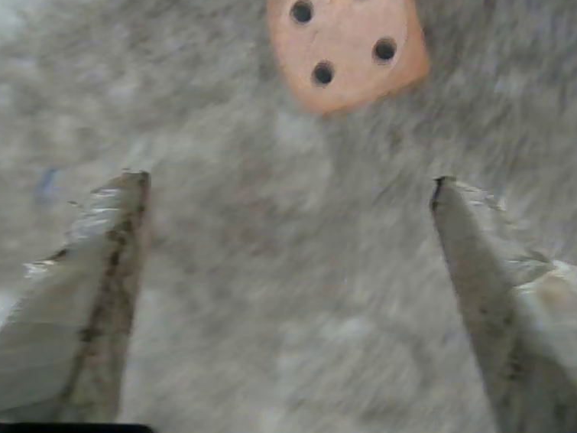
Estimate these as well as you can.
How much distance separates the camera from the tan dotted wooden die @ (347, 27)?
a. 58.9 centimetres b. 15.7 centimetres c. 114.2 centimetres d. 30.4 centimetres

b

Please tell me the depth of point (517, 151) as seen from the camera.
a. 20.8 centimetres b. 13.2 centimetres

a

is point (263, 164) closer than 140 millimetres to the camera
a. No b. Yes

a

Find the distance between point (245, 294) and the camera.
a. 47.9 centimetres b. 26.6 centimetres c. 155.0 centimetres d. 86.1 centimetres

b

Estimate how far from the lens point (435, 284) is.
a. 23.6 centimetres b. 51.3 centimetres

a

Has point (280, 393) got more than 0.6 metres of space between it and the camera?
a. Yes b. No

b

